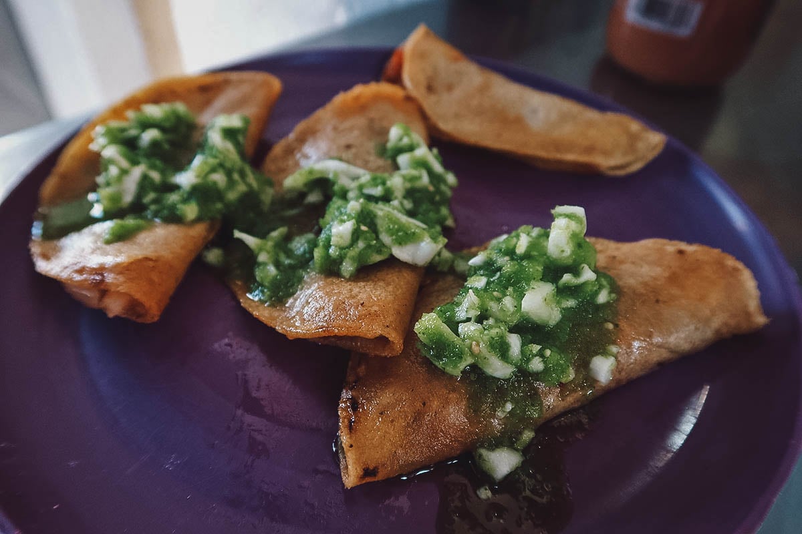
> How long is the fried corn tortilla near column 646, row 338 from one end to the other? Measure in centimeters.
Roughly 12.8 centimeters at its longest.
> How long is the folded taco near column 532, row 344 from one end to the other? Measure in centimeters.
Roughly 11.9 centimeters at its longest.
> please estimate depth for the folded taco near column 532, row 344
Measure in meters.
The folded taco near column 532, row 344 sits about 0.191 meters away.
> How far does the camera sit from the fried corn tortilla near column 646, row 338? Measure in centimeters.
Approximately 20.5 centimeters.
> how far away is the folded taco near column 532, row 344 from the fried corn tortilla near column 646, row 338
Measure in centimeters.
Roughly 3.9 centimeters in a straight line.
